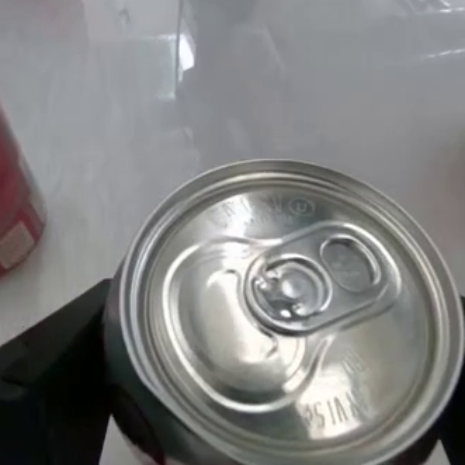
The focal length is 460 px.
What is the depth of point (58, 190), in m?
0.239
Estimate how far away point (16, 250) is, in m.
0.195
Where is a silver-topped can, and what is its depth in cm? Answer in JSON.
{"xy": [284, 321], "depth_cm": 7.4}
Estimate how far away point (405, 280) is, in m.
0.081
